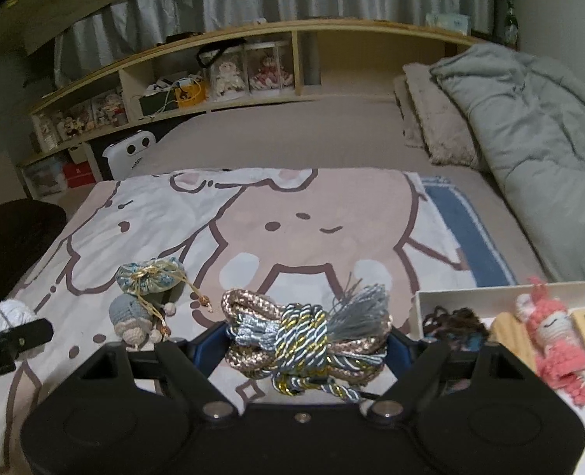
(1) I want to know how far the point at <545, 348> is from the camera. Use centimetres. No need to be exact.
Solution: 20
(2) dist the point at <318, 6> to the point at <86, 185> in centimetres? No need to be exact.
Solution: 141
(3) dist the point at <541, 352> to the point at <521, 346> in centimetres? No need to be exact.
Solution: 3
